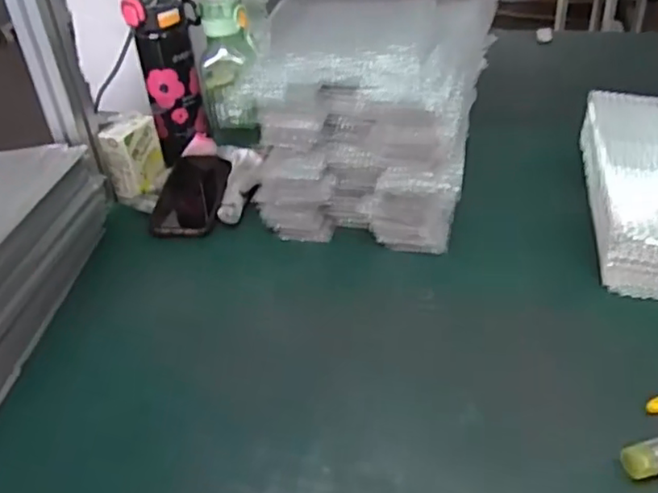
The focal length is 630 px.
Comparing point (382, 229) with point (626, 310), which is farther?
point (382, 229)

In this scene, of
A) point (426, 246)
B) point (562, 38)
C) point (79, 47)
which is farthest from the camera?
point (562, 38)

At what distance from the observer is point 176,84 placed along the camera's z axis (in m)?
0.840

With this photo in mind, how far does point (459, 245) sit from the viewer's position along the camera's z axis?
2.400 feet

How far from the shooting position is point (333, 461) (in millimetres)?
510

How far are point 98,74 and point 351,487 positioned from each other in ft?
2.808

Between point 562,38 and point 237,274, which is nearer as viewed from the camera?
point 237,274

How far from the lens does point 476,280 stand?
0.678 meters

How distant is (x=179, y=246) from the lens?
0.755 metres

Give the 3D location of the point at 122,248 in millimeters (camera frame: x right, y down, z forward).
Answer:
(-249, 2, 749)

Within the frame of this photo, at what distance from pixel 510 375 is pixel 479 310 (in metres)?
0.084

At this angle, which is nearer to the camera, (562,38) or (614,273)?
(614,273)

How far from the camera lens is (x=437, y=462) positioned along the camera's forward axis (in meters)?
0.515

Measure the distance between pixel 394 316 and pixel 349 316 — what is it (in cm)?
4.5

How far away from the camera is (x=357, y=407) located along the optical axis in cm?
54.4

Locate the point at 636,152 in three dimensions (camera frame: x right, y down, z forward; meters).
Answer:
(0.366, -0.112, 0.751)

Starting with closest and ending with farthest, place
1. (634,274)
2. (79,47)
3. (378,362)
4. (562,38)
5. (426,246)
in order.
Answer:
(378,362)
(634,274)
(426,246)
(79,47)
(562,38)

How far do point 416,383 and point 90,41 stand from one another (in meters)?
0.817

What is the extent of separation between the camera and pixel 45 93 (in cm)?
73.7

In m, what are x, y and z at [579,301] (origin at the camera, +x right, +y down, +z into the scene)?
(0.255, 0.056, 0.646)

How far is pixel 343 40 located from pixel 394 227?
32.5 cm

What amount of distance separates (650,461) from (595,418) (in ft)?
0.207

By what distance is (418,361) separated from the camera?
0.582m
